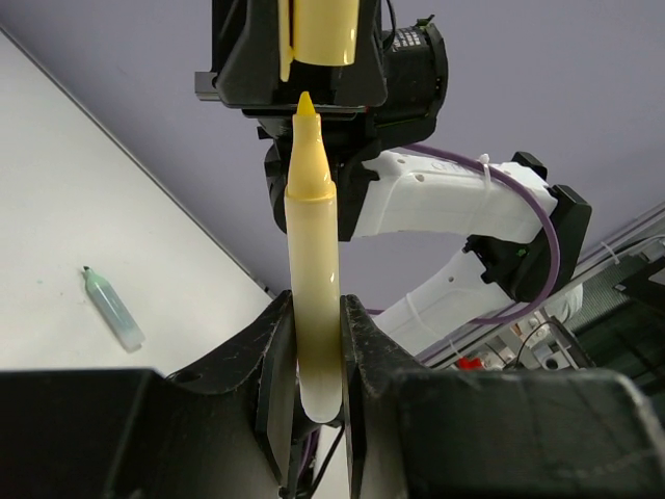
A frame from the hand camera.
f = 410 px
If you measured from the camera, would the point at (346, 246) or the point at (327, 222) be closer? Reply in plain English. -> The point at (327, 222) is nearer.
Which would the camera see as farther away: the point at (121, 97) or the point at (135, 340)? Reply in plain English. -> I'd go with the point at (121, 97).
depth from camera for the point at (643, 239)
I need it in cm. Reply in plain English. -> About 69.5 cm.
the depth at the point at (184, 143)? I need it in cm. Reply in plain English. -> It's 69.7 cm away.
